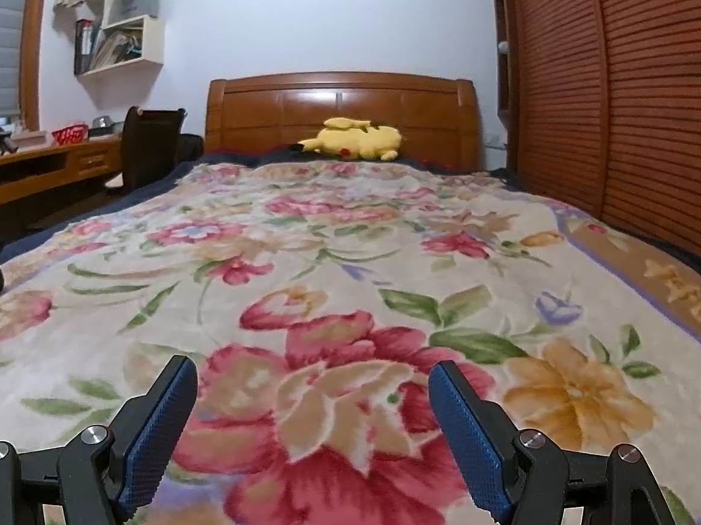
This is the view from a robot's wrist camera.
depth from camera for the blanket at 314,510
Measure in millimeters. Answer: 176 millimeters
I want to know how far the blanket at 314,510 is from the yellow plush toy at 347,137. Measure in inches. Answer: 63.8 inches
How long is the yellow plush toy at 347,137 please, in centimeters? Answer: 38.1 centimeters
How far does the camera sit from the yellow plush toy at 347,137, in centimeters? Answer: 162.0 centimeters
